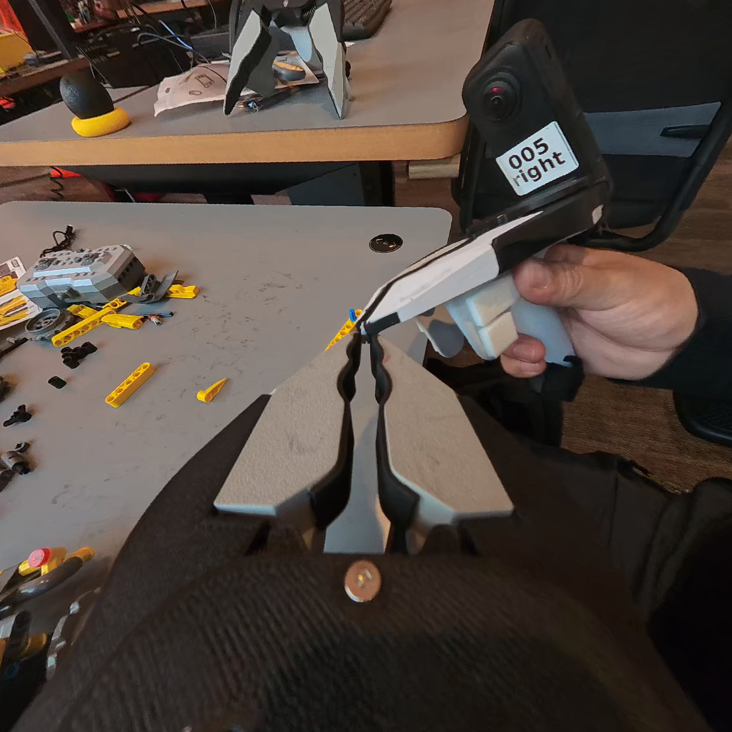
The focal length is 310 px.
distance from camera to point <11, 183> - 2428 mm
point <155, 308> distance from viewpoint - 303 mm
sensor-to-point <280, 487> distance - 68 mm
farther target (point <107, 269>, point <30, 646>) - Point <107, 269>
point <356, 539>/point <238, 116> farther from lens - Point <238, 116>
